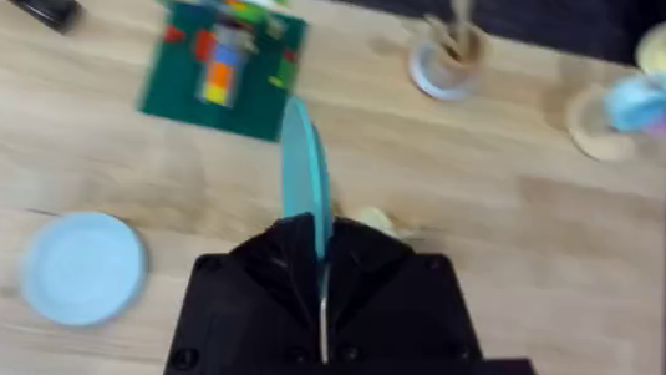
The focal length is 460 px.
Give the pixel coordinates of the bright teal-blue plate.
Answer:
[303, 163]

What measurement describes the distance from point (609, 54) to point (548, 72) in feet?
3.627

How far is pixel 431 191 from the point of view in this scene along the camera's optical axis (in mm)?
544

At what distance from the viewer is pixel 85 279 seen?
0.452 metres

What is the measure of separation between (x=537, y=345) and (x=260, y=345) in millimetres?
507

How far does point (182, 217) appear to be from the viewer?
48.7 cm

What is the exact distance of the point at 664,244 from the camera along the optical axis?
58.8 centimetres

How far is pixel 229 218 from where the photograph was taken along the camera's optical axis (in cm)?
49.5

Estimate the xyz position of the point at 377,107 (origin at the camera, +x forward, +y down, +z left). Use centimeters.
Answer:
(55.3, -9.6, -5.4)

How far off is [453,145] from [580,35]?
1207mm

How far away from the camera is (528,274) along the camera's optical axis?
1.794 feet

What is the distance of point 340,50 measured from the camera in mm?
559

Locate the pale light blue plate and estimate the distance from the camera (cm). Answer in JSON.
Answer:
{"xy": [82, 267], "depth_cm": 45.4}

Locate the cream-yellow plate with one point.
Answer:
(375, 219)

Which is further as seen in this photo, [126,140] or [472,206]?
[472,206]

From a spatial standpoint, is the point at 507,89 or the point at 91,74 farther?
the point at 507,89

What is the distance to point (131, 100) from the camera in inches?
19.77

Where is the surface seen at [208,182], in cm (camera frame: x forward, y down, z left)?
(49.9, -0.6, 13.7)

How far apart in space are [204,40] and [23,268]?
0.311 meters

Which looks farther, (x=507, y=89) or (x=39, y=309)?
(x=507, y=89)
